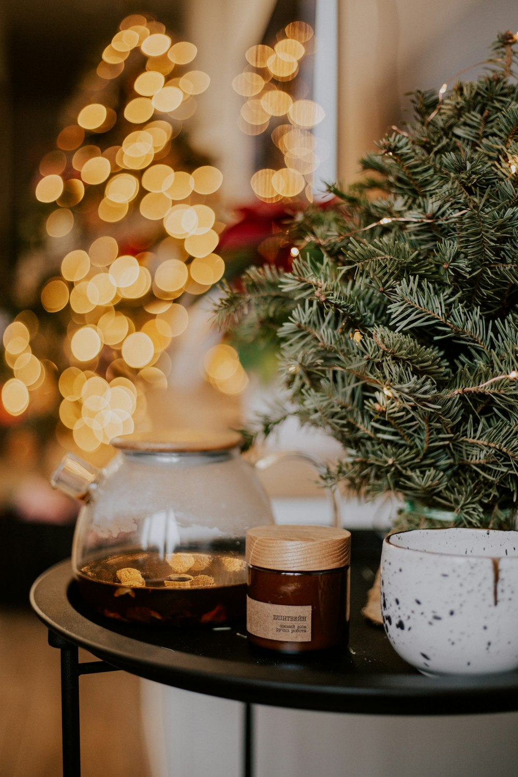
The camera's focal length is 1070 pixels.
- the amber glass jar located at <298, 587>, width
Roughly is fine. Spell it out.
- Three inches.
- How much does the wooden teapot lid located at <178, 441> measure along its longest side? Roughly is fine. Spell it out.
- Four inches.
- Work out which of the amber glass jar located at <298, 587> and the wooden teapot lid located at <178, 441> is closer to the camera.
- The amber glass jar.
